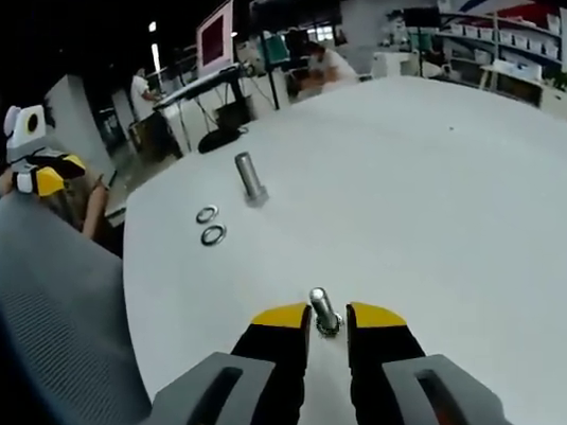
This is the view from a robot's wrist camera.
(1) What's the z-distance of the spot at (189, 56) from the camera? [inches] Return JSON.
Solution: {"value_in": 141.6}
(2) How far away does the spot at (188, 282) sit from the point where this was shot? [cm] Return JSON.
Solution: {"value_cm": 22.4}
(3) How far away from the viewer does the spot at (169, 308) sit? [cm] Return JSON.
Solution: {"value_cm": 20.2}
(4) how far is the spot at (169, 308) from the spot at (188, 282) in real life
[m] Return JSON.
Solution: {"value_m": 0.038}
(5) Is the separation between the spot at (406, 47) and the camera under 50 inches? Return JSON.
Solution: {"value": false}
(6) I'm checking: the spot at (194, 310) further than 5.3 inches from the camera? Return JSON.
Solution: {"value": true}
